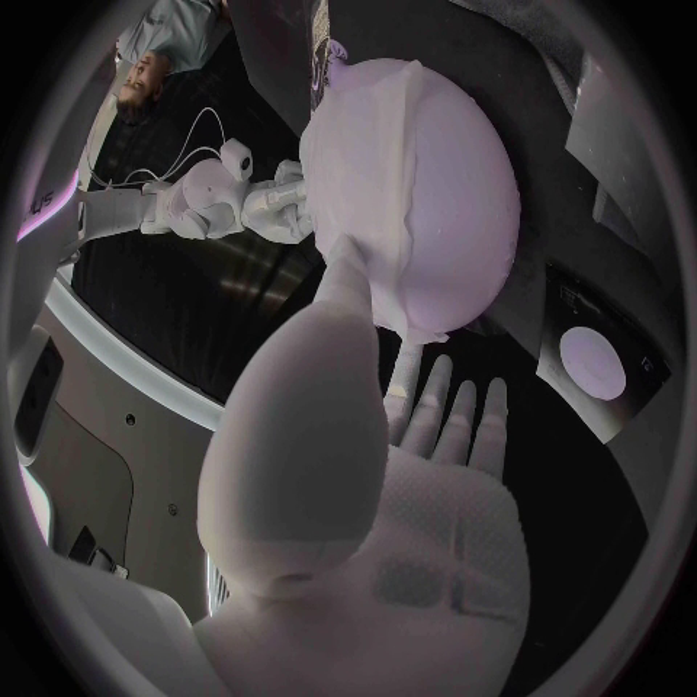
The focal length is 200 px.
The estimated depth of the spot at x=201, y=446 from the camera is 126 centimeters.
The spot at x=230, y=346 and the spot at x=257, y=330 are 26 centimeters apart.
The camera depth at the spot at x=173, y=382 is 124 centimeters.
The spot at x=246, y=344 lies at roughly 141 centimeters from the camera.
From where the picture was taken, the spot at x=211, y=408 is about 145 centimeters away.
